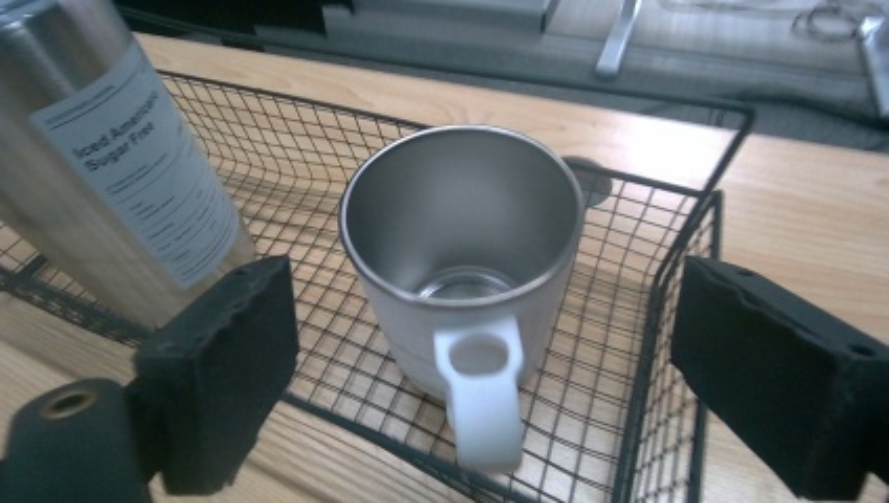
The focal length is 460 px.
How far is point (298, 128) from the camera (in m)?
0.363
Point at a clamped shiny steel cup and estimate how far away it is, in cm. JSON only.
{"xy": [462, 212], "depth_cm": 22.1}
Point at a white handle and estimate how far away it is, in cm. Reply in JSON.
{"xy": [479, 357], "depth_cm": 15.0}
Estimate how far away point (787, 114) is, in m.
1.294
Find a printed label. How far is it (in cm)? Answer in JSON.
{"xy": [116, 128], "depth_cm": 17.7}
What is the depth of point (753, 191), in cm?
29.2
